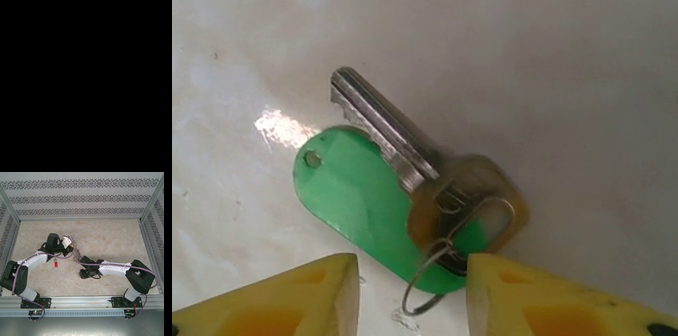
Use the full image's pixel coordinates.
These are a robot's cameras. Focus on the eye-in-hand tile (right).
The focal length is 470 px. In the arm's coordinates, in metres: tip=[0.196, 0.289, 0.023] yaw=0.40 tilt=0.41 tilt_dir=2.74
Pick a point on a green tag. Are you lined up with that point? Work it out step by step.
Green tag: at (357, 194)
Where the gripper would land: (426, 252)
Offset right in the image ≈ -0.016 m
Offset up in the image ≈ 0.012 m
Image right, in the arm's axes = (cos(yaw), sin(yaw)) = (cos(0.40), sin(0.40)) = (0.921, 0.389)
Image up, in the arm's axes = (-sin(yaw), cos(yaw)) = (-0.389, 0.921)
Move = offset right × image right + offset up × image up = -0.016 × (0.921, 0.389) + 0.012 × (-0.389, 0.921) = (-0.019, 0.005) m
Target = tip + move = (0.196, 0.289) + (-0.019, 0.005) = (0.177, 0.294) m
Distance to move = √((-0.019)² + 0.005²) = 0.01965 m
Lined up (within 0.02 m)? 0.01965 < 0.02, so yes
